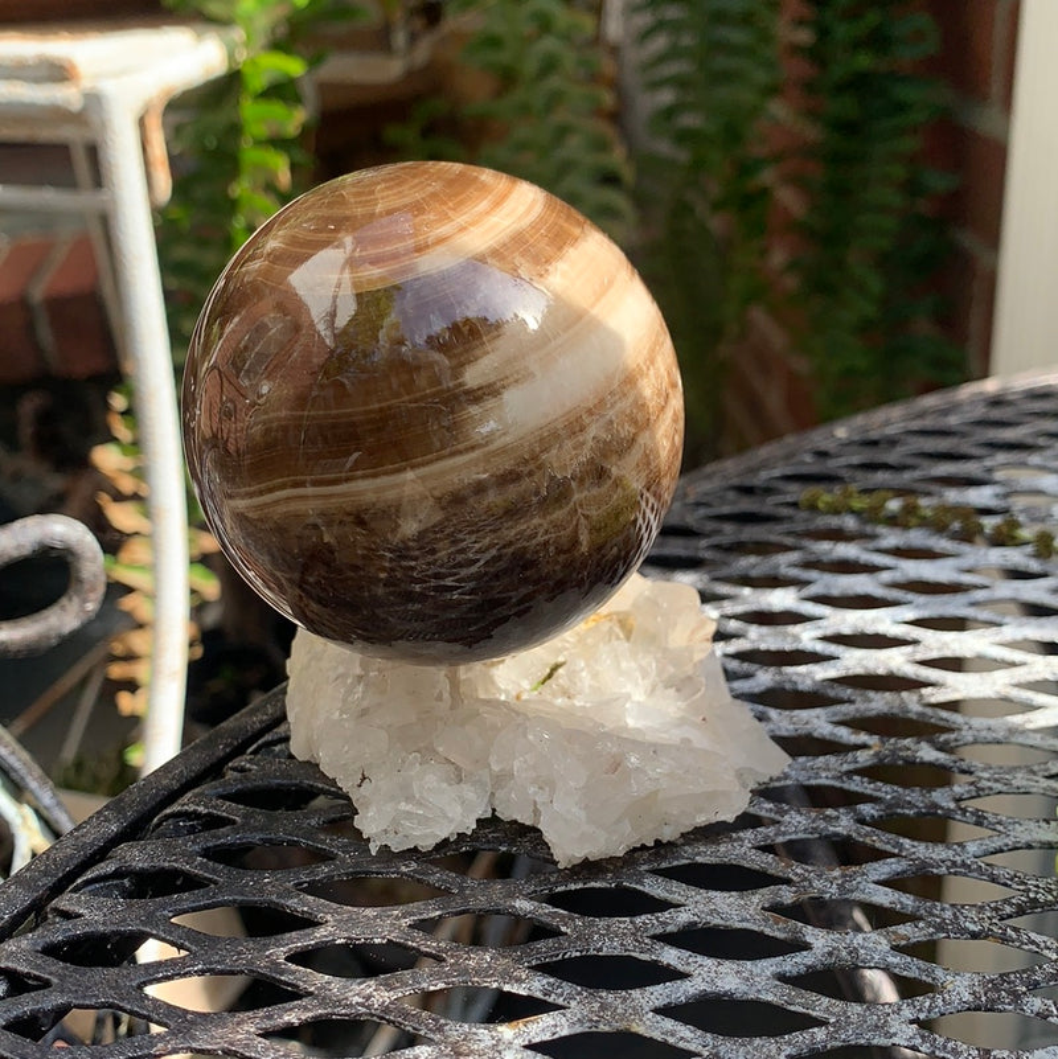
1. Looking from the camera, how much further away is the spot at 1045,157 than the spot at 365,689? No need to be exact. Use a full sentence.
The camera's distance to the spot at 1045,157 is greater than its distance to the spot at 365,689 by 12 centimetres.
2. Looking from the camera, how much further away is the spot at 1032,541 than the white mineral specimen at 541,734? No need to be exact. Use a full sentence.
The camera's distance to the spot at 1032,541 is greater than its distance to the white mineral specimen at 541,734 by 6 centimetres.
3. Estimate depth: the brown banded sphere at 434,413. No need to be exact. Use a full sentence.
Looking through the camera, the brown banded sphere at 434,413 is about 27 centimetres away.
